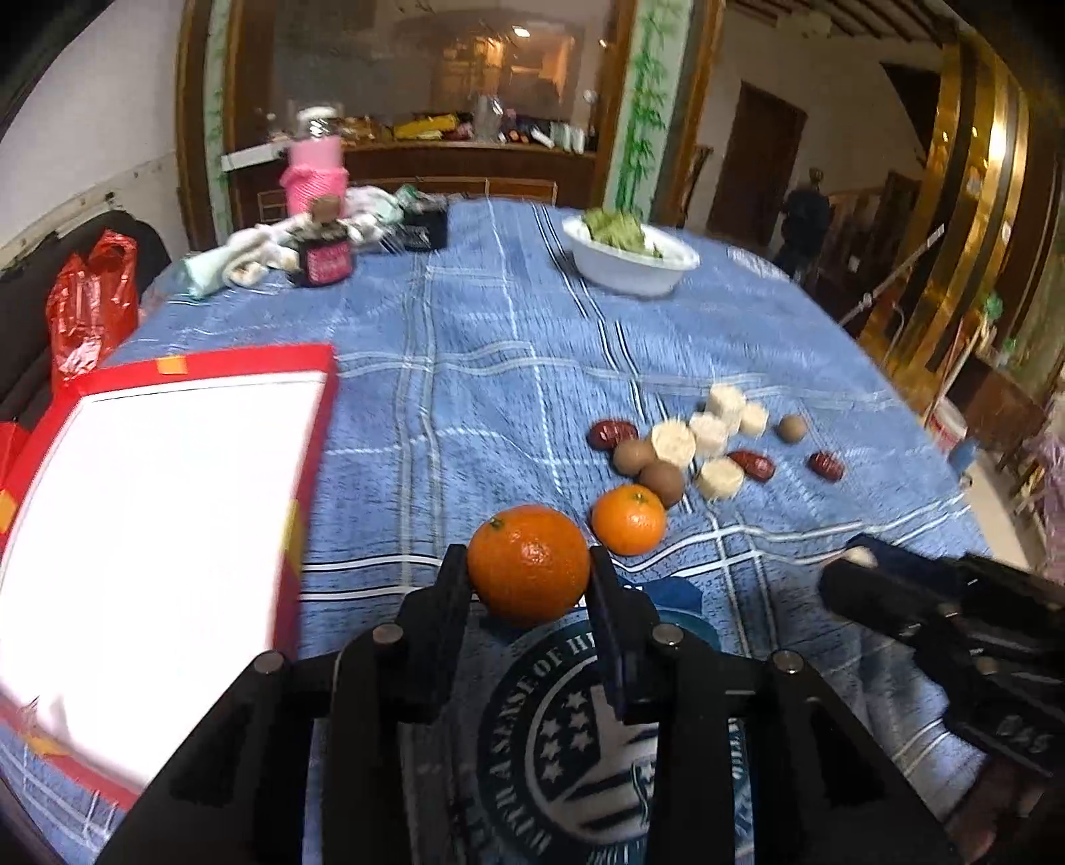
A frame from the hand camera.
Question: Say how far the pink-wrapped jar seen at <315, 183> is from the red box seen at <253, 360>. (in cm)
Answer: 30.0 cm.

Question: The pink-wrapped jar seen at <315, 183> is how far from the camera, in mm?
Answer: 361 mm.

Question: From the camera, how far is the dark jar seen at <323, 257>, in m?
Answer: 0.323 m.

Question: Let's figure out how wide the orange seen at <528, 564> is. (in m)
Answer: 0.032 m.

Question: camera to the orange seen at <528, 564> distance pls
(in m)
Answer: 0.100 m.

